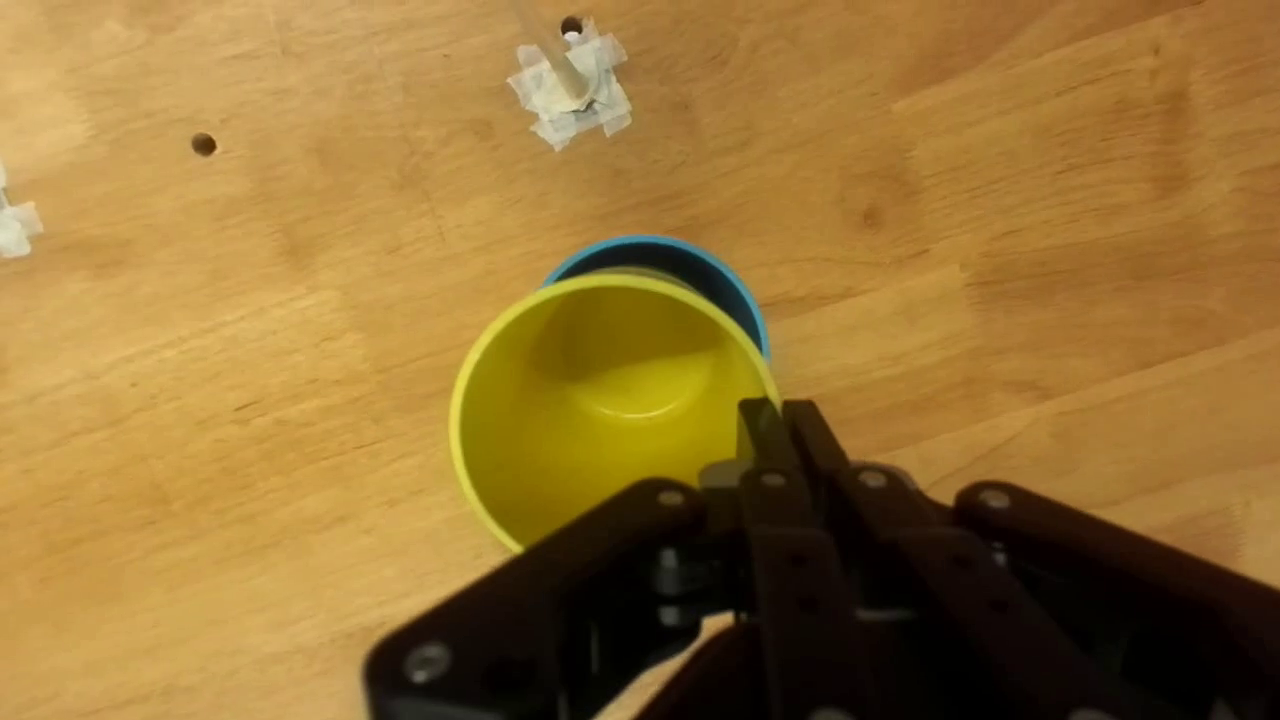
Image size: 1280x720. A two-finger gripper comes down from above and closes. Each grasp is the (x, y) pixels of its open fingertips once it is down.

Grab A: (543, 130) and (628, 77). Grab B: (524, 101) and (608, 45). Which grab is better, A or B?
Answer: B

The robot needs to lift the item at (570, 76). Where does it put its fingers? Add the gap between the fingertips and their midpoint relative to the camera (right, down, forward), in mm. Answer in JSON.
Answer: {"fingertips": [[537, 99], [597, 51]], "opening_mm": 31, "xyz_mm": [-31, -118, 299]}

